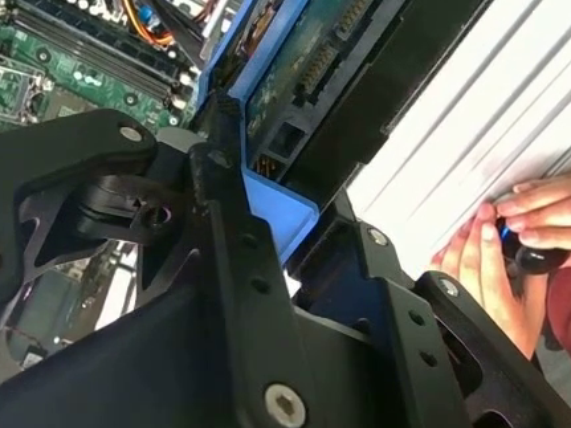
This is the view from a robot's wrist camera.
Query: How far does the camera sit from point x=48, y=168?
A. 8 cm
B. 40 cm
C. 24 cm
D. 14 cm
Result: A. 8 cm
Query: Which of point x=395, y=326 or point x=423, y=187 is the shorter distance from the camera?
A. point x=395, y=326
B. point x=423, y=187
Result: A. point x=395, y=326
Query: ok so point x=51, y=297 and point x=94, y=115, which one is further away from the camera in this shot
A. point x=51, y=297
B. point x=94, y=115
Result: A. point x=51, y=297
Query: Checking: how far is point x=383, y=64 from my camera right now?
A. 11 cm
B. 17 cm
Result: A. 11 cm
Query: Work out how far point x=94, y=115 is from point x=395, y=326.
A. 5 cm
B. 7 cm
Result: B. 7 cm
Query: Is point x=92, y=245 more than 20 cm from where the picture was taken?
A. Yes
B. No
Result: B. No
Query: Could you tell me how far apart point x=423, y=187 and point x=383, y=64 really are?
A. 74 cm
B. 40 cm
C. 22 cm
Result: B. 40 cm
